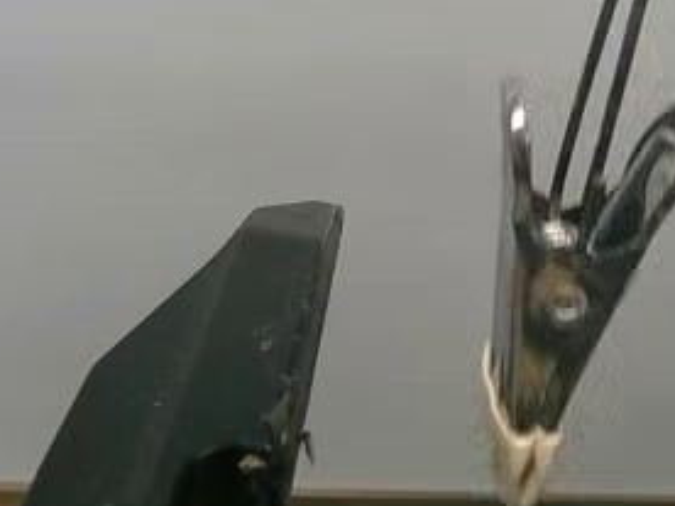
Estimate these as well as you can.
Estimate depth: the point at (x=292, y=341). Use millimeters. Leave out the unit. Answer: 75
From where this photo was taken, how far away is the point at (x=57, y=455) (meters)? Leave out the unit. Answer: 0.071
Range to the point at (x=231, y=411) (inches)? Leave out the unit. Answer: 2.7
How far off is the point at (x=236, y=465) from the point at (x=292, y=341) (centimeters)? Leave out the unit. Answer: 1.1
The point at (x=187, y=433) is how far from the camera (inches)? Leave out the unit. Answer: 2.7
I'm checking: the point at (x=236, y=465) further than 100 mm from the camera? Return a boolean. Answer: false
